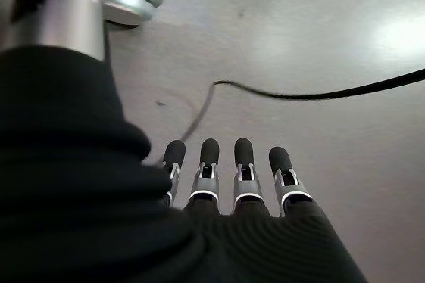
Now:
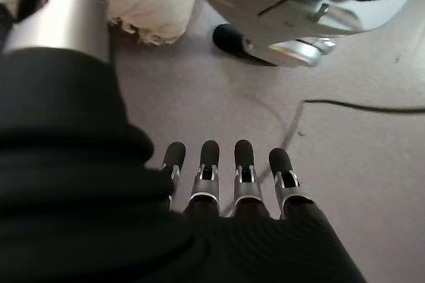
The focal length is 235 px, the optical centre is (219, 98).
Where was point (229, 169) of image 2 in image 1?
hidden
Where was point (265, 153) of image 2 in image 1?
[143, 124]
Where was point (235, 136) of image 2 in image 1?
hidden
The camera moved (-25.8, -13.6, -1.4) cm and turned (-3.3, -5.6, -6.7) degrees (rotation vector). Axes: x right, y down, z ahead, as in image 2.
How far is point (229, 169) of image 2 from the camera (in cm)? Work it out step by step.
In image 1: hidden, so can't triangulate
Estimated depth ≈ 63.6 cm
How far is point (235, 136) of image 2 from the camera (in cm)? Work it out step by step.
In image 1: hidden, so can't triangulate
Estimated depth ≈ 61.6 cm
